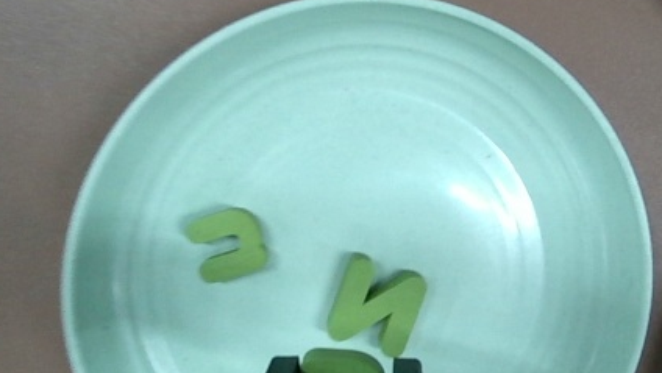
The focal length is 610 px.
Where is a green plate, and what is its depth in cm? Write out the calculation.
Pixel: (389, 128)
Endpoints: (71, 220), (647, 228)
Span in pixels = sqrt((647 - 71)^2 + (228 - 220)^2) = 576 px
Real span ≈ 19.5 cm
Distance = focal length * real span / span in pixels = 610 * 19.5 / 576 = 20.7 cm
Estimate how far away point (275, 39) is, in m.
0.201
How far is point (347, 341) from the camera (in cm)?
22.8
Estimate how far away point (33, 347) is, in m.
0.217
